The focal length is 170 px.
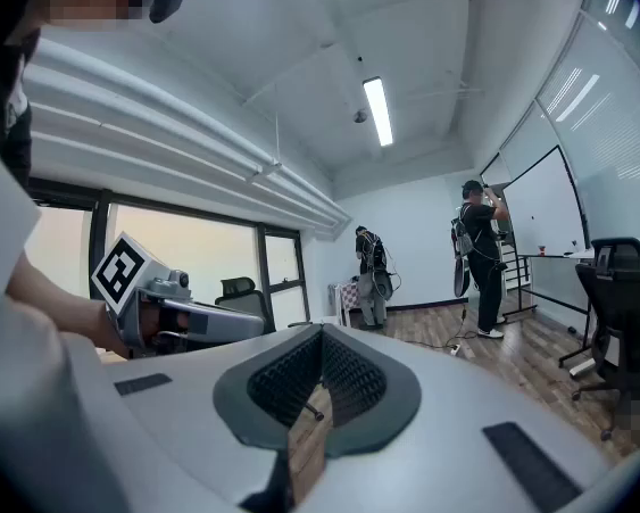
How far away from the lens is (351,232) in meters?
3.624

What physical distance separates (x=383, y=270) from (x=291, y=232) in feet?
5.282

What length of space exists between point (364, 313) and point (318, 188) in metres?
2.474

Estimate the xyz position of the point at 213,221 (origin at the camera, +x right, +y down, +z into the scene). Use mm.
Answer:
(-1166, -372, 1681)

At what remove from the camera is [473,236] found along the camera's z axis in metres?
1.365

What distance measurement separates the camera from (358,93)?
1.787m

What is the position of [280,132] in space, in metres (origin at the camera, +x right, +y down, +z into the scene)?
(-0.640, -1.944, 2.297)

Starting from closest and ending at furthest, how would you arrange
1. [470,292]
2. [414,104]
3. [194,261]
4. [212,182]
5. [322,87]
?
[212,182]
[194,261]
[322,87]
[414,104]
[470,292]

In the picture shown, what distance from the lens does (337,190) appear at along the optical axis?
12.390 ft

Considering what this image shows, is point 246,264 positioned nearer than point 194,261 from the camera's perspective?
No

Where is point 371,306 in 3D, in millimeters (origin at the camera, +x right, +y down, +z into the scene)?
(824, 817, 2679)

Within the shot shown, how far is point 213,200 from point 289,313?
6.155 feet

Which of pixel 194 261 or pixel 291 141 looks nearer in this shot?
pixel 194 261

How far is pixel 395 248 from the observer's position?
320.5 cm

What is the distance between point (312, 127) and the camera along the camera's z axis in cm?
244.6

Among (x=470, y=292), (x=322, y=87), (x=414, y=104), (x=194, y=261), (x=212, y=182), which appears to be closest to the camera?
(x=212, y=182)

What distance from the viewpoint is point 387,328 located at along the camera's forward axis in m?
2.500

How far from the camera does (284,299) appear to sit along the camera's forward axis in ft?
8.229

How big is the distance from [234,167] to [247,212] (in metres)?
0.608

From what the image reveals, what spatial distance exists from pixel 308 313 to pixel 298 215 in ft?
5.543

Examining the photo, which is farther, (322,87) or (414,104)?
(414,104)

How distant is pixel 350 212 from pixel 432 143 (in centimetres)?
231.0

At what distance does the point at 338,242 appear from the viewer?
3764 mm
